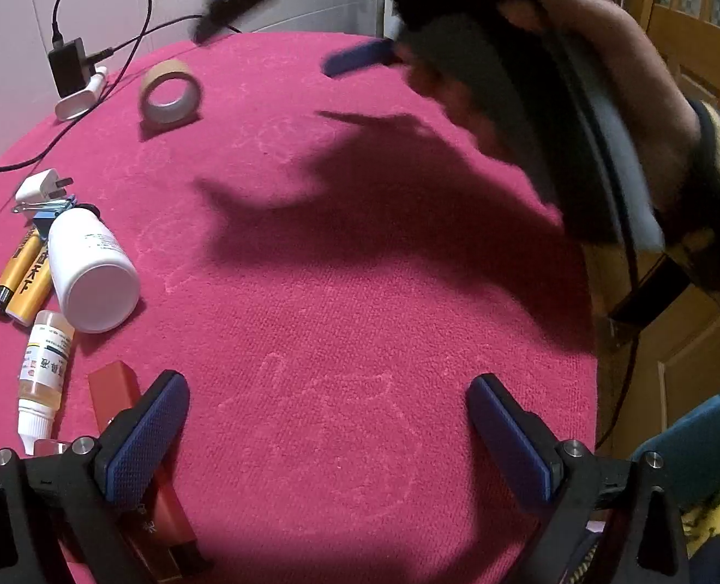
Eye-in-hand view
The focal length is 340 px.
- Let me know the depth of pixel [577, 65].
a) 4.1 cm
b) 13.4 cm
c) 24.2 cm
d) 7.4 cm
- d) 7.4 cm
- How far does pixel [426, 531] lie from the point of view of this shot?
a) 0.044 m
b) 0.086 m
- b) 0.086 m
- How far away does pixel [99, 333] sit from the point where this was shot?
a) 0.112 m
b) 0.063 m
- a) 0.112 m
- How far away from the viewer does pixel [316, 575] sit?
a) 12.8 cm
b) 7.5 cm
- b) 7.5 cm
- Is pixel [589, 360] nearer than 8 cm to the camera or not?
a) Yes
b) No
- b) No
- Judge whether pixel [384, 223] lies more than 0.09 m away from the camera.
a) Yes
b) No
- a) Yes
